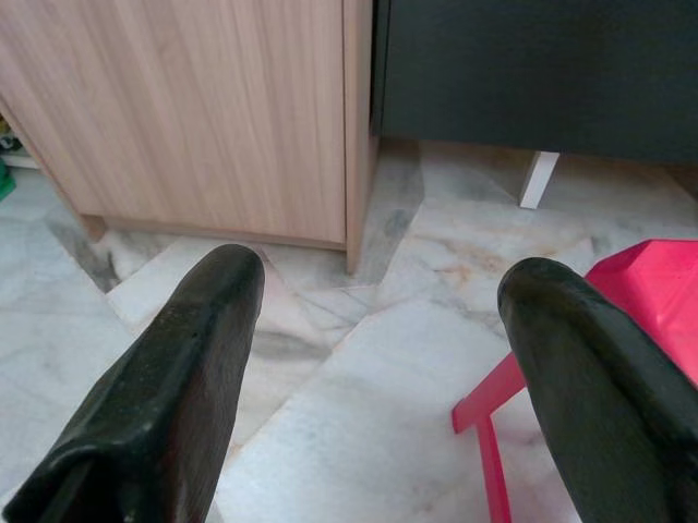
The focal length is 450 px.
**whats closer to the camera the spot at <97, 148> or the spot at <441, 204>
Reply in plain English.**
Of the spot at <97, 148> and the spot at <441, 204>, the lower depth value goes to the spot at <97, 148>.

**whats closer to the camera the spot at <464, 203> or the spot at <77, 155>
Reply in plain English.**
Of the spot at <464, 203> and the spot at <77, 155>, the lower depth value goes to the spot at <77, 155>.

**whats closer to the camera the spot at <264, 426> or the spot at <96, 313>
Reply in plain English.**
Of the spot at <264, 426> and the spot at <96, 313>, the lower depth value goes to the spot at <264, 426>.

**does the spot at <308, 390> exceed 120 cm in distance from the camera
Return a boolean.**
False

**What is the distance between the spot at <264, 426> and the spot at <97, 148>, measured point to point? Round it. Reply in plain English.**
Taking depth into account, the spot at <264, 426> and the spot at <97, 148> are 53 cm apart.

